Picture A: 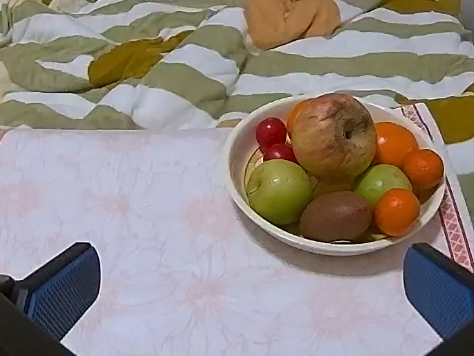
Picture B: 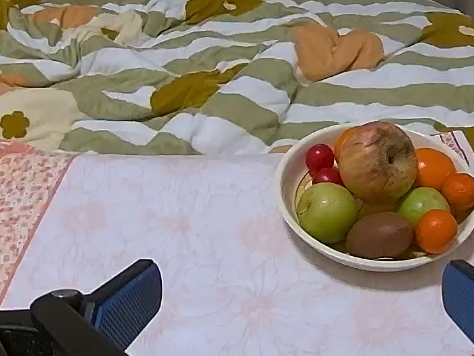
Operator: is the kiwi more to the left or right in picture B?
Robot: right
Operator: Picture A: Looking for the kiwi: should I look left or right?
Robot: right
